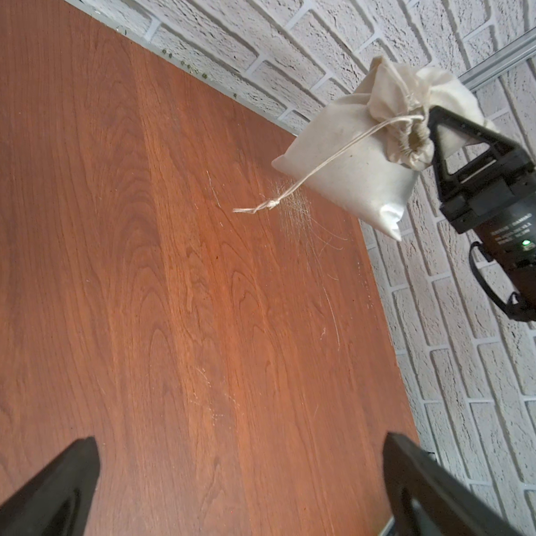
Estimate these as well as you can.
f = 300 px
Lining up the fingers on the gathered hem at x=416, y=148 means moving them 0.16 metres to the right and 0.06 metres up.
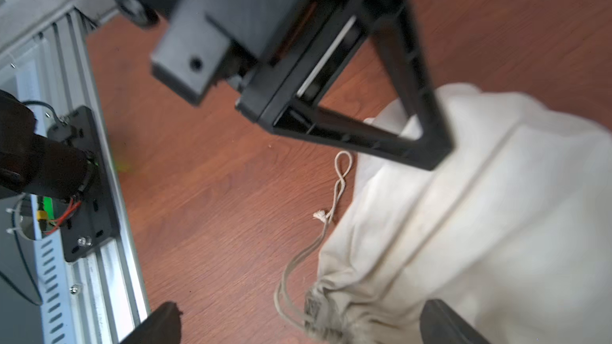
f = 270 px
Lining up the fingers on the soil bag at x=513, y=228 means moving them 0.09 metres to the right and 0.01 metres up.
